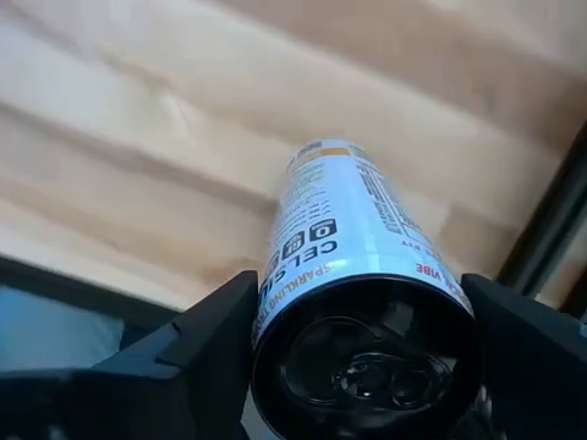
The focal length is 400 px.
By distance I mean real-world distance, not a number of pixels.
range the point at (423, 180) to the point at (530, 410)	0.183 metres.
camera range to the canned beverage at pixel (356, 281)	0.081 metres.
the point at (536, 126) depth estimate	0.227 metres.
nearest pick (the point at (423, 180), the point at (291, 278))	The point at (291, 278).
